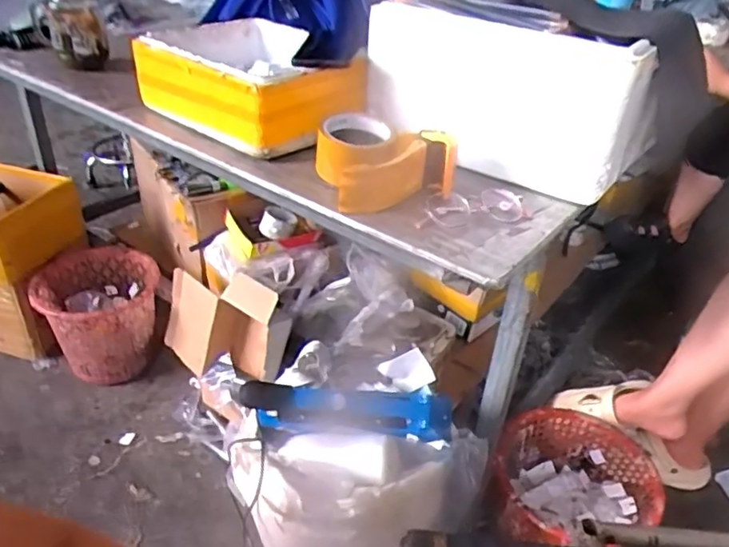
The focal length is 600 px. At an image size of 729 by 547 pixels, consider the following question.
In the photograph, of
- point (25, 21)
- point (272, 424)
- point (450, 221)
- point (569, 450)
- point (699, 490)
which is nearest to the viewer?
point (450, 221)

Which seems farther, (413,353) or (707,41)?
(707,41)

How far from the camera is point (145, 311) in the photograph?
1.42 metres

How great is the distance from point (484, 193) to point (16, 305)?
1.20 meters

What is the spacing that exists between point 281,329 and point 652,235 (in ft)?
3.71

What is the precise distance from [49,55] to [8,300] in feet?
2.18

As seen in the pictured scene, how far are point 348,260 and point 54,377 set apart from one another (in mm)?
782

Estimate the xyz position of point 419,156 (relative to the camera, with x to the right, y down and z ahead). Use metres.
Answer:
(0.063, -0.135, 0.691)

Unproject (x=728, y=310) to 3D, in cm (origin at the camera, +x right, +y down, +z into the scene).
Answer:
(65.0, 6.6, 107.2)

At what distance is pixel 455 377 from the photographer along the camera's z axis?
1.37m

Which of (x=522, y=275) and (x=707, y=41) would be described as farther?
(x=707, y=41)

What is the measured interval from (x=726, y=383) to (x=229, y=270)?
3.375 ft

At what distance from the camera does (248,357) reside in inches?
51.63

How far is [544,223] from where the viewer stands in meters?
0.67

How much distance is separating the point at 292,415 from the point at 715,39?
4.193 feet

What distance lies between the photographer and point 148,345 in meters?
1.47

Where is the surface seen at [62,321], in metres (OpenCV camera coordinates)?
(-0.661, 0.106, 1.315)

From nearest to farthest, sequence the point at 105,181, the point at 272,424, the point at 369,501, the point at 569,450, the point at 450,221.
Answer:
1. the point at 450,221
2. the point at 369,501
3. the point at 272,424
4. the point at 569,450
5. the point at 105,181

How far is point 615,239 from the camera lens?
180.2 cm

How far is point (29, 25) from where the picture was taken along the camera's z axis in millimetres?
1028

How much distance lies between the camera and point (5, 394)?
144.8cm

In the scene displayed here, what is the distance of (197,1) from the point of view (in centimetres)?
130.1
